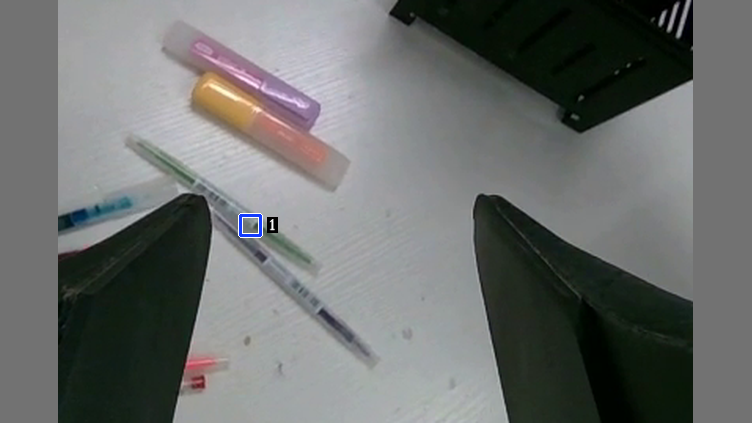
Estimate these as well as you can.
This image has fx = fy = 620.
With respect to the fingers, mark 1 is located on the left.
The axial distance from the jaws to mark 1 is 5 inches.
